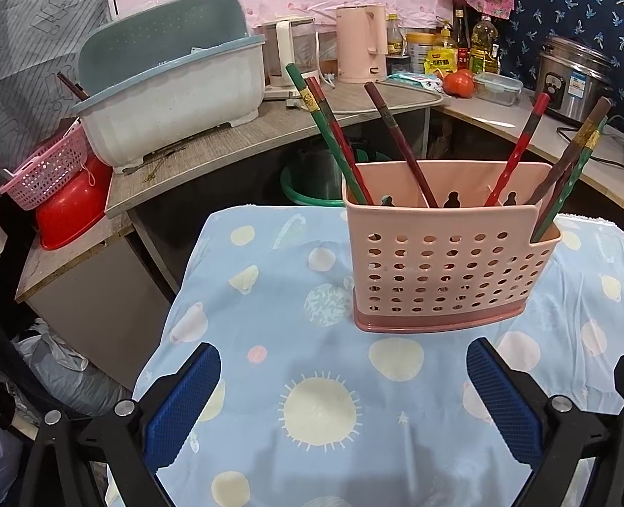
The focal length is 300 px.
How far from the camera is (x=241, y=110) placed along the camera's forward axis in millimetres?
569

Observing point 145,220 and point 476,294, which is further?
point 145,220

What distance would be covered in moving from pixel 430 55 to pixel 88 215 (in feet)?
3.495

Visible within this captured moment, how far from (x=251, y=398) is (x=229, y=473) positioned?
73mm

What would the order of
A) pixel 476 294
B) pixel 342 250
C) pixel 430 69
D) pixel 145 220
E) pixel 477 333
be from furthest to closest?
pixel 430 69 > pixel 145 220 > pixel 342 250 > pixel 477 333 > pixel 476 294

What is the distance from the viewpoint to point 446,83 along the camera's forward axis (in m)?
0.725

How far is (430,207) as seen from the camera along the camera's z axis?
23.0 cm

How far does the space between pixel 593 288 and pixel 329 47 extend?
3.072 ft

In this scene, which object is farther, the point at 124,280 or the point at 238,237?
the point at 124,280

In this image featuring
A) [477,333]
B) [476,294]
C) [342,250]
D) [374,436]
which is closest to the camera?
[374,436]

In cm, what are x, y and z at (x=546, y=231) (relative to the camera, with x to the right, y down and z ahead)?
(20.7, -2.0, 21.0)

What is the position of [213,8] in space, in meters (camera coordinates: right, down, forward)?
(-0.248, -0.565, 0.506)

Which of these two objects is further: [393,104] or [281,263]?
[393,104]

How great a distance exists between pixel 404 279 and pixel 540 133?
641 millimetres

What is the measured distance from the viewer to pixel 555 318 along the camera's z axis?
24.2 cm

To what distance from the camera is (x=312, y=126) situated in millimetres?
534

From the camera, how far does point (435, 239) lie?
194 mm

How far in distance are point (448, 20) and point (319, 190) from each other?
87.5cm

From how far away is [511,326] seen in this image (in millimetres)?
250

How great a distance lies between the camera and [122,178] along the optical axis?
503 mm

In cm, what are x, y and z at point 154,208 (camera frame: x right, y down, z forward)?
(-33.1, -9.3, 56.8)

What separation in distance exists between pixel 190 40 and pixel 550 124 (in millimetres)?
974

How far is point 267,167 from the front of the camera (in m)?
0.926
